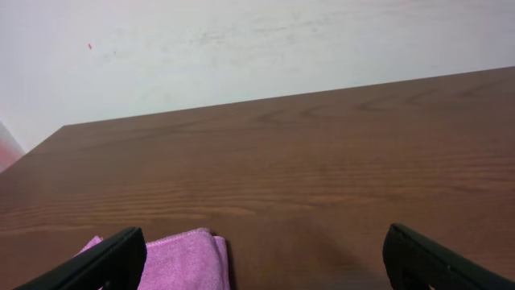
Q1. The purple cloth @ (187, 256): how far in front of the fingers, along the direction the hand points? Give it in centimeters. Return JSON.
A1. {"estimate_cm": 10.4}

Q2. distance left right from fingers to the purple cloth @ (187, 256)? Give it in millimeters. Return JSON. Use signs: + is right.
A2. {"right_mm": -68}

